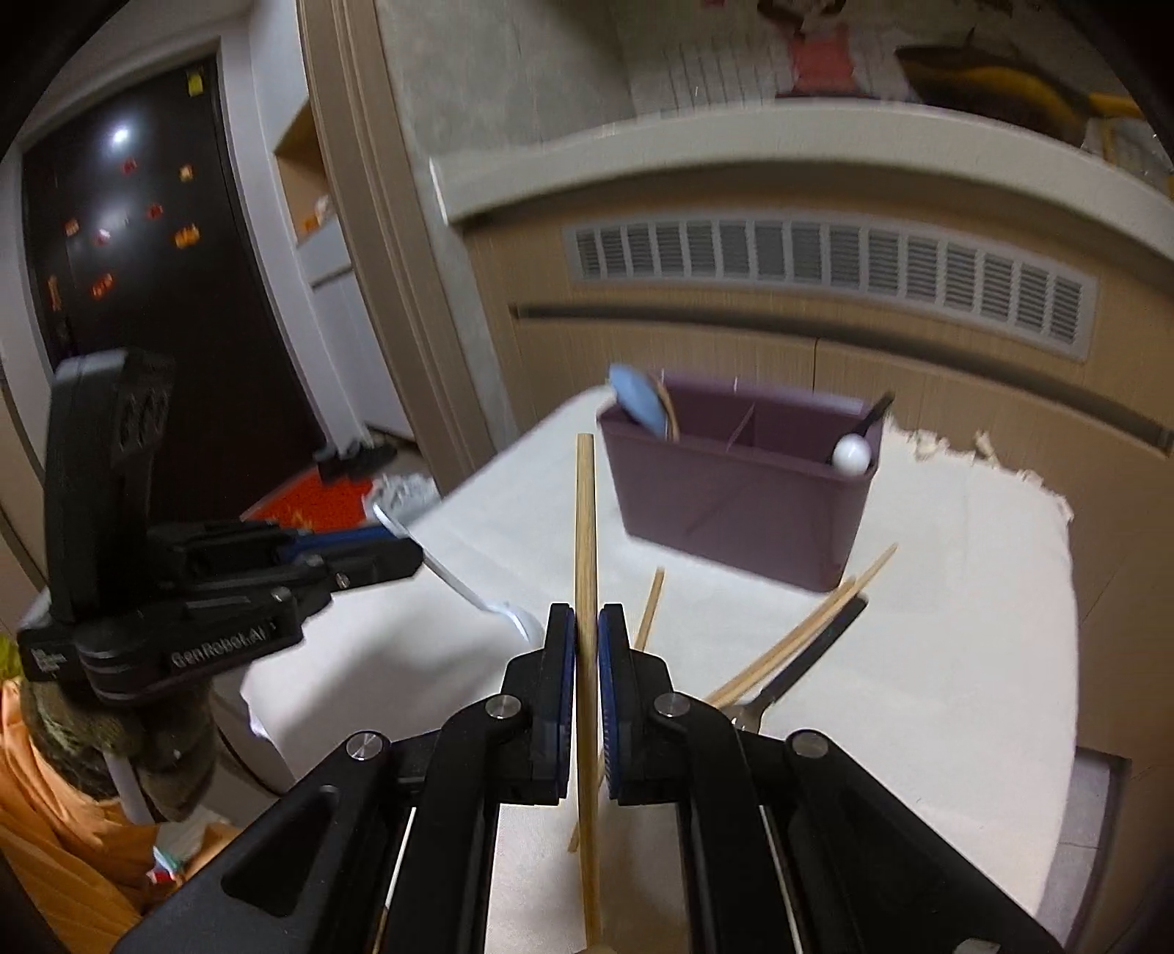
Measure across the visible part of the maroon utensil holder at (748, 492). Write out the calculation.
Physical span ≈ 12.8 cm
Edges: (702, 556), (754, 387)
Apparent span = √((754 − 702)² + (556 − 387)²) = 177 px
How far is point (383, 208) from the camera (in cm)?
47.9
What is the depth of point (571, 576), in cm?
34.2
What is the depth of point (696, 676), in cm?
25.3
